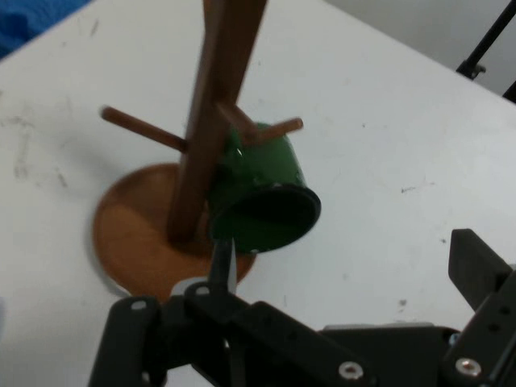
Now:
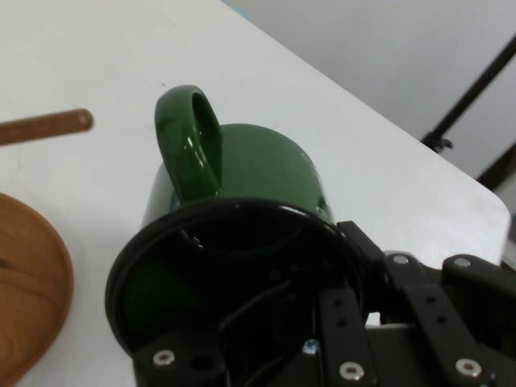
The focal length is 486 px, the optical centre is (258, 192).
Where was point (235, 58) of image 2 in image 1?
[305, 36]
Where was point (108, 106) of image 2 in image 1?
hidden
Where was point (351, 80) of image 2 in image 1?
[385, 22]
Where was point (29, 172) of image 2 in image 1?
hidden
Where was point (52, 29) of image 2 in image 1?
[175, 42]
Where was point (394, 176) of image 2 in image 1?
[446, 118]
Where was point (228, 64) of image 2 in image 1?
[302, 44]
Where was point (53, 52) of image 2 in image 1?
[184, 62]
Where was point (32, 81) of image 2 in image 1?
[180, 90]
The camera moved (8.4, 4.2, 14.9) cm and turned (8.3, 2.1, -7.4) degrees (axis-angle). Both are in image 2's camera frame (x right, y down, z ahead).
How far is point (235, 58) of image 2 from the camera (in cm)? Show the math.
Match in image 1: (305, 36)
Lens distortion: small
With the camera's turn undone = (305, 36) rotated by (-8.3, -2.1, 7.4) degrees = (300, 117)
Parallax in x = 300 − 235 = 65 px
Pixels from centre = 300 − 258 = 42 px
Depth = (focal length × move right − pixels from centre × move ahead) ÷ parallax = (486 × 8.4 − 42 × 14.9) ÷ 65 = (4082.4 − 625.8) ÷ 65 = 3456.6 ÷ 65 = 53.2 cm
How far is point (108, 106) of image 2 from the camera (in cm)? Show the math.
Match in image 1: hidden, so can't triangulate
Estimated depth ≈ 40.1 cm
